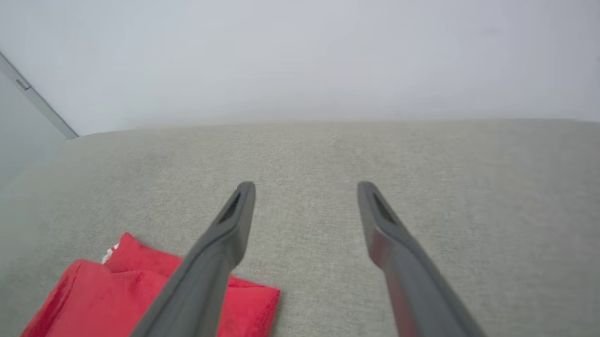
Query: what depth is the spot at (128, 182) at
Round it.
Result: Approximately 40cm.
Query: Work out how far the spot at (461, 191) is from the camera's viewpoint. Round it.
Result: Approximately 27cm.
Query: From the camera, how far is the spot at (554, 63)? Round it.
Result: Approximately 43cm.
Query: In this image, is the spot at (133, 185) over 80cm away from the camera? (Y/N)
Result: N.
